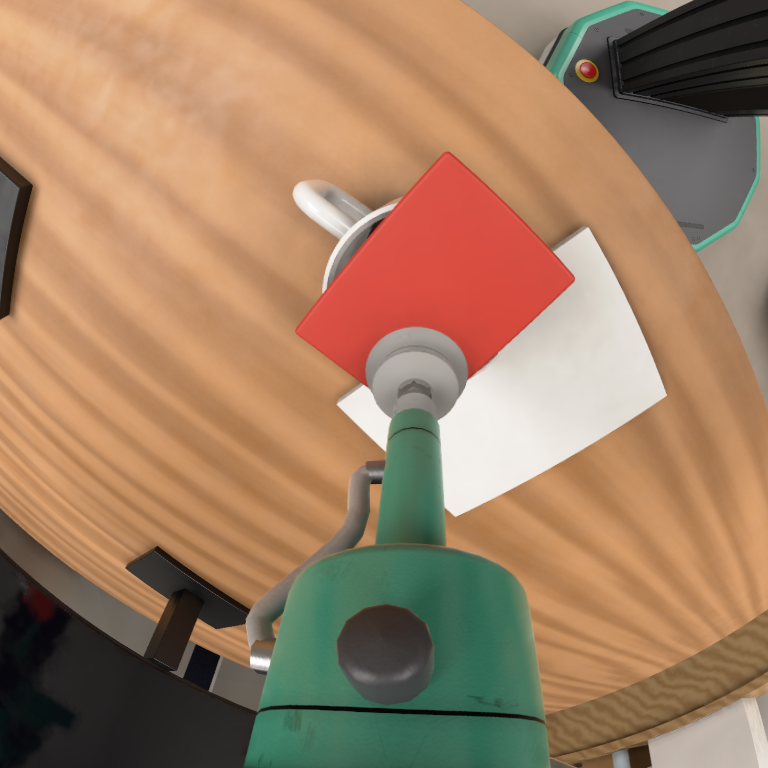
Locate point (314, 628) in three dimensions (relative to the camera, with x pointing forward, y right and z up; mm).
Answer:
(54, -11, -39)

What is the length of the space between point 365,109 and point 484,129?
0.239ft

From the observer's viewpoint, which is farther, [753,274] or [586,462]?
[753,274]

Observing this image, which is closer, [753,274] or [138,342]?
[138,342]

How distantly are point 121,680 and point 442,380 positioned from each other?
1.846 feet

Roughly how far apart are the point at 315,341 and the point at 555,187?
0.587 feet

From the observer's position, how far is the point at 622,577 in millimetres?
414

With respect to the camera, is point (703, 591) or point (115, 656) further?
point (703, 591)

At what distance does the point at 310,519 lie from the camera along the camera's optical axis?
38.6cm

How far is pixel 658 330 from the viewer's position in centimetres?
25.0

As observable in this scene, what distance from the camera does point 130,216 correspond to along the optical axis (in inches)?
9.49

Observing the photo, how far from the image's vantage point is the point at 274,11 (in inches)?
6.48

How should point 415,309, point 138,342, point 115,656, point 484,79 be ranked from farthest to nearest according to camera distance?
point 115,656 → point 138,342 → point 484,79 → point 415,309

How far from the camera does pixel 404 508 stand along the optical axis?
93mm

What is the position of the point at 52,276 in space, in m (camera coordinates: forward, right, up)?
(0.270, -0.311, 0.101)

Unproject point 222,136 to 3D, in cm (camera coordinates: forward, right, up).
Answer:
(21.1, -10.7, 16.4)

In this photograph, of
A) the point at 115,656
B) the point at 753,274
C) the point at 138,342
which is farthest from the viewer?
the point at 753,274

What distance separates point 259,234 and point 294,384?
118 millimetres

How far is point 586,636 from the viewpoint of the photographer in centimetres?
51.0

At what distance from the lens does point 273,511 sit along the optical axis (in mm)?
386

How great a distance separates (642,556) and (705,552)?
4.95 inches

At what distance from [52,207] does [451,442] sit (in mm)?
405

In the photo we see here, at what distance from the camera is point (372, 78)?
18.9 cm
